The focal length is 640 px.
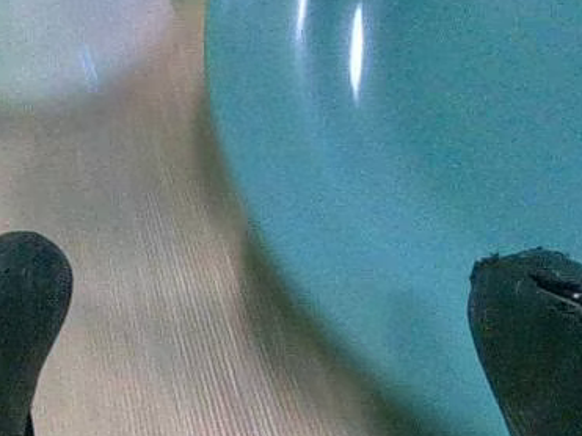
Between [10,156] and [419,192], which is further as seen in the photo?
[10,156]

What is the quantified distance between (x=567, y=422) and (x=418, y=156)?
0.349ft

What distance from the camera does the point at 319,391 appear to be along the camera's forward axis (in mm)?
155

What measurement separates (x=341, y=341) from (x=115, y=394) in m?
0.062

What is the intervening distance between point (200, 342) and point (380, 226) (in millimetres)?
56

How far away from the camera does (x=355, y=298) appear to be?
0.147 m

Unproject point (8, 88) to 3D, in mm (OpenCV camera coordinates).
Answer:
(-109, -50, 237)

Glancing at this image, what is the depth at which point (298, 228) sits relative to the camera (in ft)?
0.514

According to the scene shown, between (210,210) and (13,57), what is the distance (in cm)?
10.1

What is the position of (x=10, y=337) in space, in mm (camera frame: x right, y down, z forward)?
(-35, 15, 76)

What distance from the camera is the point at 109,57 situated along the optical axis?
0.246 metres

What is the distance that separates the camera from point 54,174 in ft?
0.749

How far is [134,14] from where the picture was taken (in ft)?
0.822

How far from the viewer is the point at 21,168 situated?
0.764ft

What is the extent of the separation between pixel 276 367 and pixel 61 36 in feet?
0.497

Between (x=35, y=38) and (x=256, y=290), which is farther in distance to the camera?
(x=35, y=38)

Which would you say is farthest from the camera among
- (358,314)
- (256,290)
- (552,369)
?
(256,290)

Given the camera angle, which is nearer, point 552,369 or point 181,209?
point 552,369

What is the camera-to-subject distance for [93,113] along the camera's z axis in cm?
25.3

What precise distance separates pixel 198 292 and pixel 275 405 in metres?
0.043

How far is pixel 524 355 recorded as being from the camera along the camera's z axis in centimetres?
9.0

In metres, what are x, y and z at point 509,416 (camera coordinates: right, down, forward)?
(0.030, 0.028, 0.094)

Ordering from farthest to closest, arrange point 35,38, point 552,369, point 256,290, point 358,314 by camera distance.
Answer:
1. point 35,38
2. point 256,290
3. point 358,314
4. point 552,369
